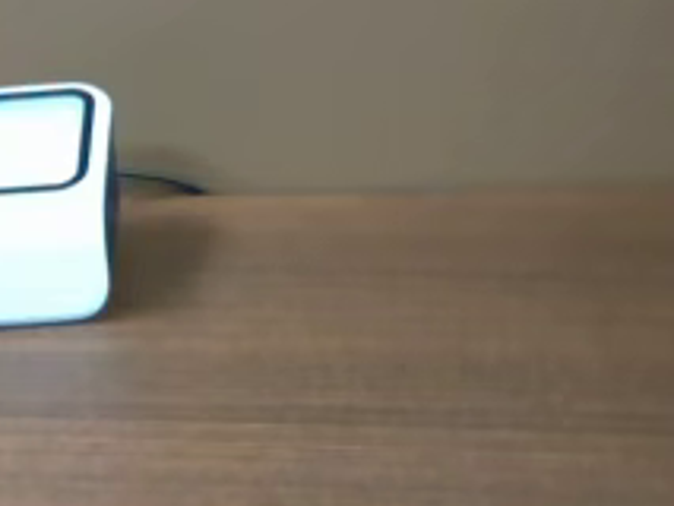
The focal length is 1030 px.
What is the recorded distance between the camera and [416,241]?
1.893ft

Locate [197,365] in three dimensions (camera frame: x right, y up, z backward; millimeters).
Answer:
(-65, -51, -471)

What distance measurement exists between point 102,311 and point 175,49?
17.5cm

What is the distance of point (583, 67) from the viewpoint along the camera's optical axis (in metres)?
0.603

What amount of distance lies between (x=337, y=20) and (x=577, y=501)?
1.043 ft

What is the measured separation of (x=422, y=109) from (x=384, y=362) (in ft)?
0.660

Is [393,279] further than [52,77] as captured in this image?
No

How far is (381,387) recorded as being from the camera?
0.452 meters

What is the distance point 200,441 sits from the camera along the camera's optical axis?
1.383 ft

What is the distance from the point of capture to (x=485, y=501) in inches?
15.18

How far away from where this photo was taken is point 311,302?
1.702 ft

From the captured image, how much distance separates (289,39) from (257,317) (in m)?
0.181

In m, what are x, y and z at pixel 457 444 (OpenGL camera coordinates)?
(0.047, -0.076, -0.417)

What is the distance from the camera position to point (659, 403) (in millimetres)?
439

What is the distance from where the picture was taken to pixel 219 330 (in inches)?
19.65

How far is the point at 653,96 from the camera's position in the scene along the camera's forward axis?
610mm

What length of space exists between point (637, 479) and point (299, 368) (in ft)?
0.493

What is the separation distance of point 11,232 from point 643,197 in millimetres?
362

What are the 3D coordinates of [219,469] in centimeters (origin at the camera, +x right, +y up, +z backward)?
(-4.7, -8.5, -40.5)
